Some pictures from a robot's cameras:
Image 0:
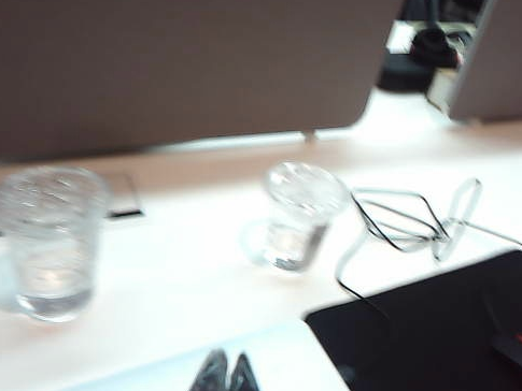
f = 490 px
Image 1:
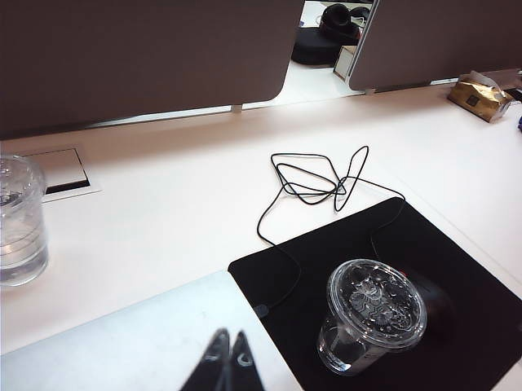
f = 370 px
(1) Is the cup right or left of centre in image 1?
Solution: right
